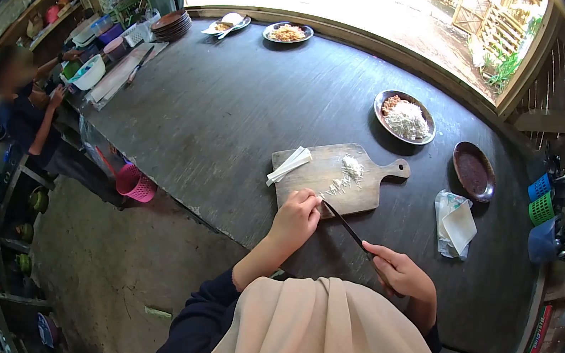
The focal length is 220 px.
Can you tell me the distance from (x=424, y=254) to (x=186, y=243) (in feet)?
4.527

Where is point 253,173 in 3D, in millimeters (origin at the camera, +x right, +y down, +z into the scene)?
(-64, -6, 477)

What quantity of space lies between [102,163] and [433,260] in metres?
1.741

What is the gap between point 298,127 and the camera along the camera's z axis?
1.729 ft

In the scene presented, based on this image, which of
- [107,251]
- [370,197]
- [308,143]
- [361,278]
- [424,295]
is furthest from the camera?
[107,251]

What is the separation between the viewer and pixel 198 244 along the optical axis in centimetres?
133.7

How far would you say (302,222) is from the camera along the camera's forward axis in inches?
14.19

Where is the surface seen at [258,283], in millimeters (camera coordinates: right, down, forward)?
(-32, 148, 277)

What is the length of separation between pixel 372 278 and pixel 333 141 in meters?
0.322

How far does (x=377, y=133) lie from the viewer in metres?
0.512

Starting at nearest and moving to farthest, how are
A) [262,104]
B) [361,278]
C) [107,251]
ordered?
[361,278] → [262,104] → [107,251]

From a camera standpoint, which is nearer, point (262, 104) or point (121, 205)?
point (262, 104)

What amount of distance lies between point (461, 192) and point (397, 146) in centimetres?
23.4

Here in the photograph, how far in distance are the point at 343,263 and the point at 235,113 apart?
446 millimetres

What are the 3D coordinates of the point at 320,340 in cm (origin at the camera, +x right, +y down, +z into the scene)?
(4.0, 16.5, 17.3)

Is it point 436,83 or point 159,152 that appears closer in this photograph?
point 159,152

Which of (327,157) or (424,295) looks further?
(327,157)

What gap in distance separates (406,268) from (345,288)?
4.68 inches

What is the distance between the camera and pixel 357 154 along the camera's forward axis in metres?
0.474

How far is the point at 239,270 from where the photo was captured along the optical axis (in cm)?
35.6

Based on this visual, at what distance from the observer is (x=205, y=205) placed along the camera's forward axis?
0.449 meters

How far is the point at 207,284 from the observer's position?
1.170 ft

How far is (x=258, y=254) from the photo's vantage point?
1.178ft
